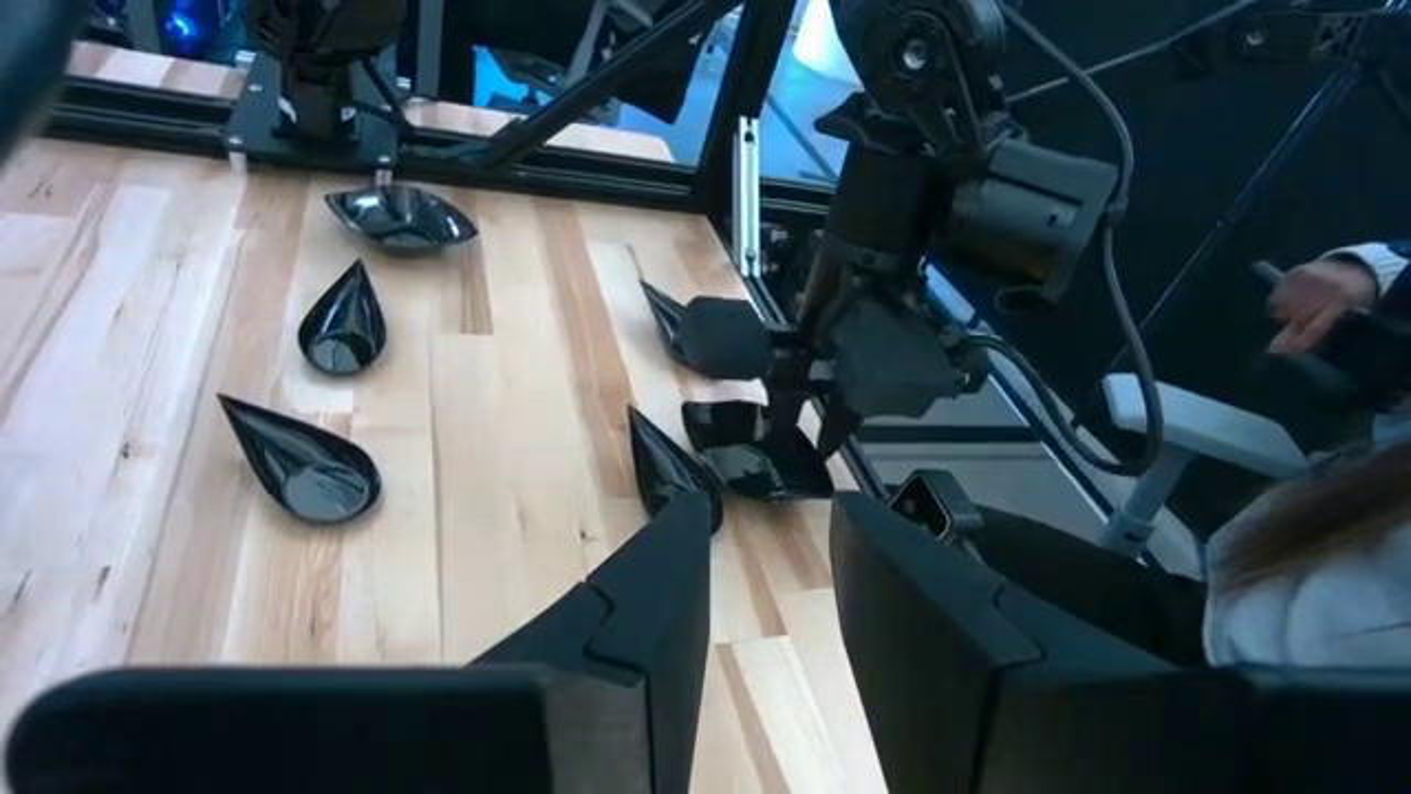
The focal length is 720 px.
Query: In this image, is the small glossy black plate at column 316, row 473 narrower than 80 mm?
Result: yes
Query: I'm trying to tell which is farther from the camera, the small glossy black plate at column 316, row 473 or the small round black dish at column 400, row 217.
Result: The small round black dish is further away.
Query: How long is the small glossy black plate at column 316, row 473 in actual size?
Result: around 76 mm
